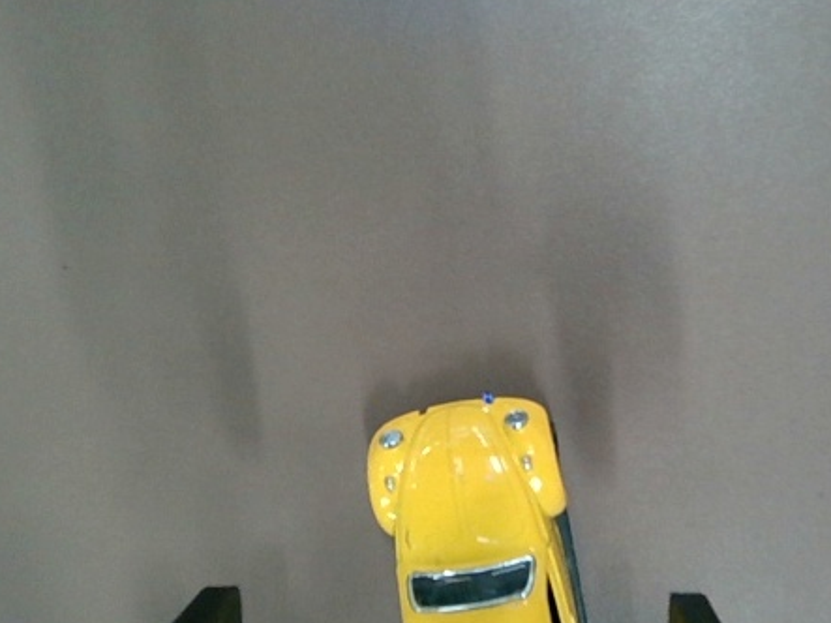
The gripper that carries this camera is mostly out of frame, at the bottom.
1. From the jaws, how far left or right is the yellow beetle car at pixel <473, 565> (inches)?
0.1 in right
2. Quick one: in the hand's frame, is the yellow beetle car at pixel <473, 565> up or down from the tool line, and how far (inches)?
0.3 in up
